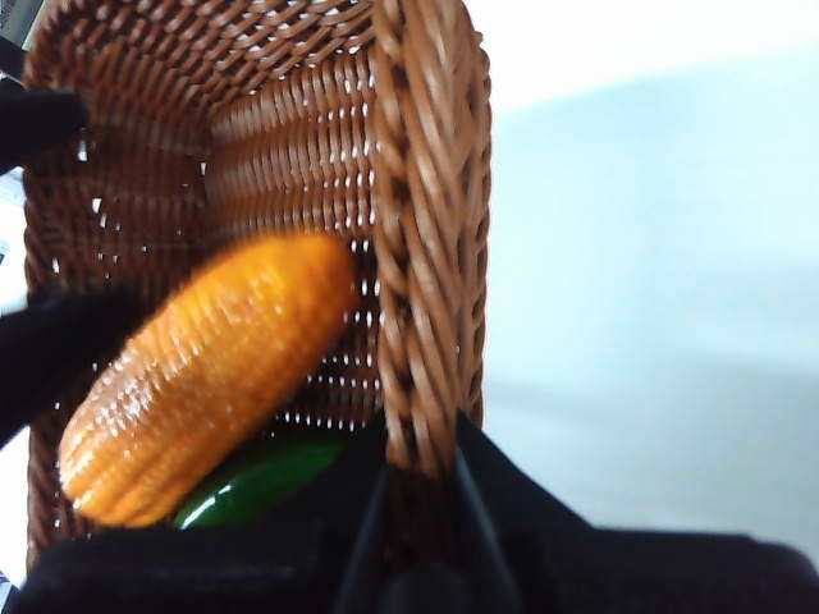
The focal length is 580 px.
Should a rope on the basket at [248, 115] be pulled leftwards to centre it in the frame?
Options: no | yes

no

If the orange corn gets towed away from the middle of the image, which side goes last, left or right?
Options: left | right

right

